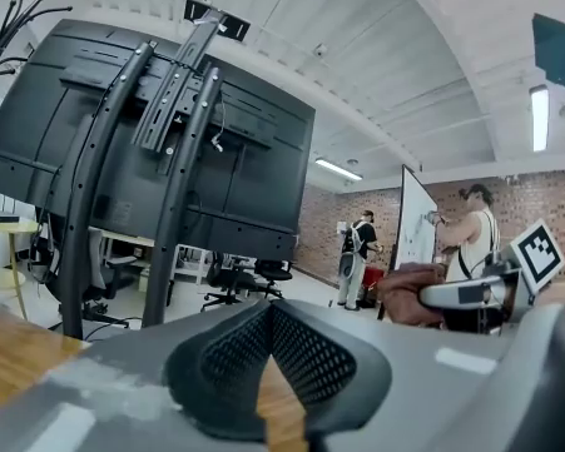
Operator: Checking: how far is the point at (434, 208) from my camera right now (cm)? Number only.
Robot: 159.6
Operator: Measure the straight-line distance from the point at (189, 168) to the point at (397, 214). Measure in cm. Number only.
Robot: 367.8
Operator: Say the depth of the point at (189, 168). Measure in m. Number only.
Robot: 0.381
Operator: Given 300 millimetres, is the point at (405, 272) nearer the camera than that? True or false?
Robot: true
